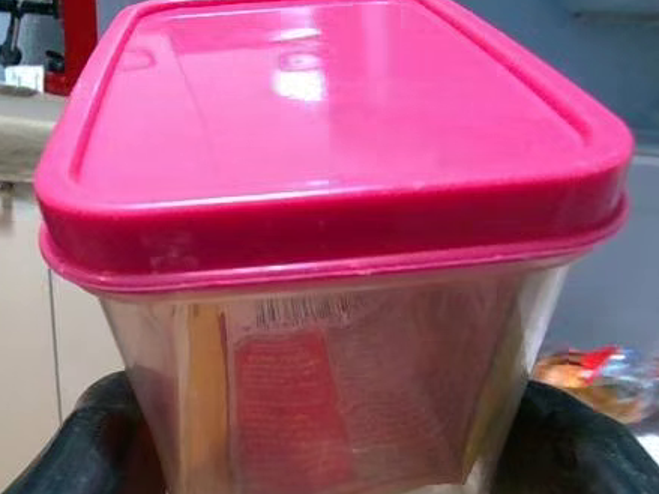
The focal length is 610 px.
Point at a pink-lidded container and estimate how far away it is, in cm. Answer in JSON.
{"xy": [326, 251], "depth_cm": 6.0}
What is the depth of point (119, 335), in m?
0.070
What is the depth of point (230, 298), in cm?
6.1
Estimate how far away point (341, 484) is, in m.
0.094
